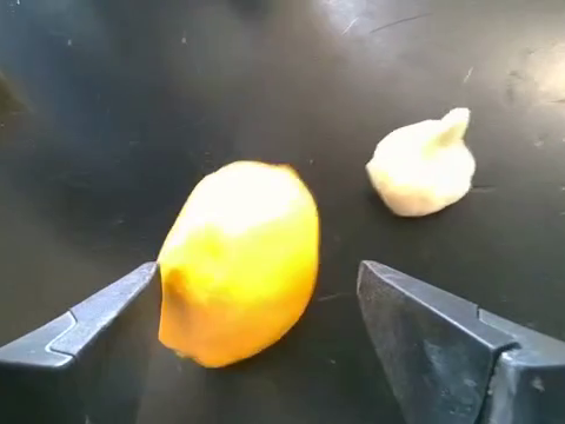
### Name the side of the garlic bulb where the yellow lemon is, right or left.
left

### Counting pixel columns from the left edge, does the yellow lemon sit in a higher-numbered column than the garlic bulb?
no

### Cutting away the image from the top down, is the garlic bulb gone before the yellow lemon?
yes

